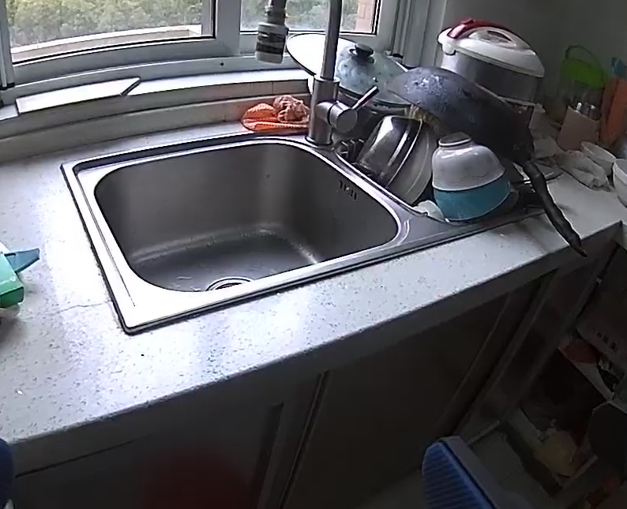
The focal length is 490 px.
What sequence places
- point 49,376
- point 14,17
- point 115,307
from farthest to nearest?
1. point 14,17
2. point 115,307
3. point 49,376

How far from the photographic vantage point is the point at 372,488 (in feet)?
3.39

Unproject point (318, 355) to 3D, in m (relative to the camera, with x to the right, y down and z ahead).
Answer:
(0.006, 0.099, 0.471)

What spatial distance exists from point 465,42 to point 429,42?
9.44 inches

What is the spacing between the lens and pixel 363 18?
117.8 cm

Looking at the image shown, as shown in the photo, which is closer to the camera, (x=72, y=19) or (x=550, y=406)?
(x=72, y=19)

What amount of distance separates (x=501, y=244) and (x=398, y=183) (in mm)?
198

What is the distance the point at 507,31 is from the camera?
38.57 inches

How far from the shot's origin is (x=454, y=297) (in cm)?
57.3

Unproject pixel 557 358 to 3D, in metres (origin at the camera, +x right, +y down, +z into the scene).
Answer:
(0.700, 0.270, 1.218)

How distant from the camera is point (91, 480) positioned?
16.44 inches

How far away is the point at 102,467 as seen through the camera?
394mm

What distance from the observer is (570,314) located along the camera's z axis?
1.07m

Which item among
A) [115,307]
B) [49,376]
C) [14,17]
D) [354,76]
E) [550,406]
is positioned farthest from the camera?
[550,406]

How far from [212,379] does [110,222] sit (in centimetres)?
42.5

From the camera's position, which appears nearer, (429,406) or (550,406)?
(429,406)

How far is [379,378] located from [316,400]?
117 mm

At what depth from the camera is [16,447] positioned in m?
0.32

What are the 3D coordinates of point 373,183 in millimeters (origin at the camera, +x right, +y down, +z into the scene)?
(99, -114, 770)

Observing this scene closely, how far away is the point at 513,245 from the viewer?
693mm

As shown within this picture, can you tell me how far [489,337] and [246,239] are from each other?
1.606ft

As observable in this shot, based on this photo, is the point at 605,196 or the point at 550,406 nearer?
the point at 605,196

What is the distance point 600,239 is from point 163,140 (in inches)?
33.31
